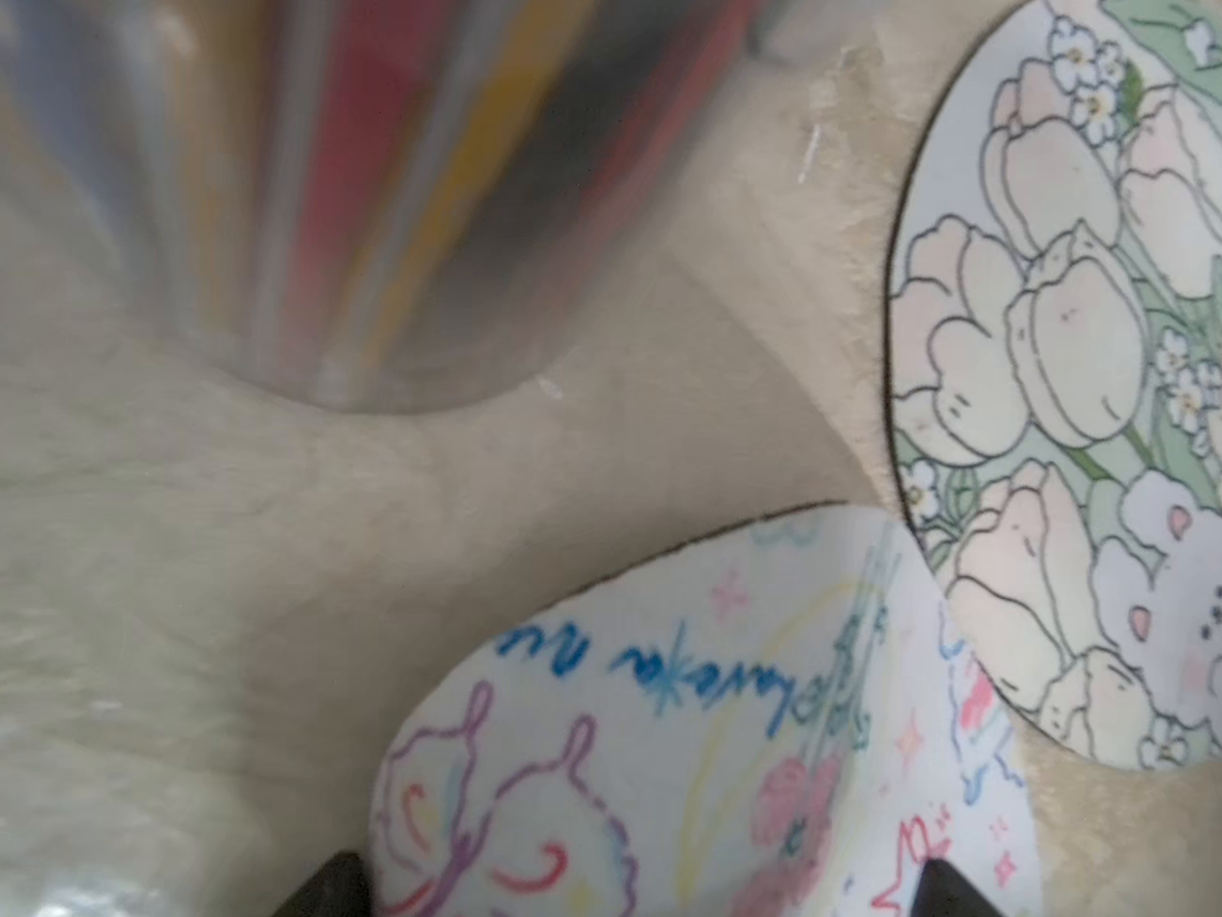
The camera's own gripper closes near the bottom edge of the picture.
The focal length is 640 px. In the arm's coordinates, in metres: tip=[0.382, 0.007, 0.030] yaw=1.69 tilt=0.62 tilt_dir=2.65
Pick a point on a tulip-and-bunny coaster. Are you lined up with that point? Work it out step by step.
Tulip-and-bunny coaster: at (1131, 326)
Spot straight below the gripper: (659, 894)
Gap right in the image ≈ 0.120 m
Gap up in the image ≈ 0.094 m
Image right, in the arm's axes = (cos(yaw), sin(yaw)) = (cos(1.69), sin(1.69)) = (-0.119, 0.993)
Image up, in the arm's axes = (-sin(yaw), cos(yaw)) = (-0.993, -0.119)
Move = gap right × image right + gap up × image up = 0.120 × (-0.119, 0.993) + 0.094 × (-0.993, -0.119) = (-0.108, 0.108) m
New position = tip + move = (0.382, 0.007) + (-0.108, 0.108) = (0.274, 0.115) m
Length of the move = √((-0.108)² + 0.108²) = 0.153 m
Lined up (within 0.02 m)? 0.153 ≥ 0.02, so no
